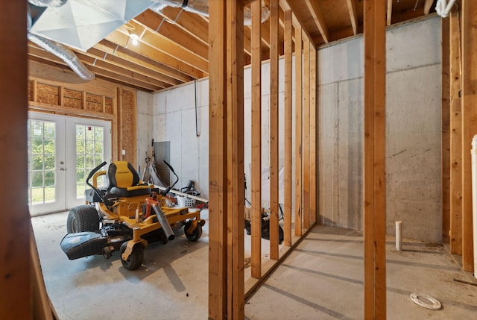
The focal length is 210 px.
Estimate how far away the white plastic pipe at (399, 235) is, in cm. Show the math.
Opposite edges: (398, 220), (398, 250)
Actual size ≈ 36.2 cm
Apparent size = 250 - 220 = 30 px
Depth = focal length * actual size / apparent size = 210 * 36.2 / 30 = 253.4 cm
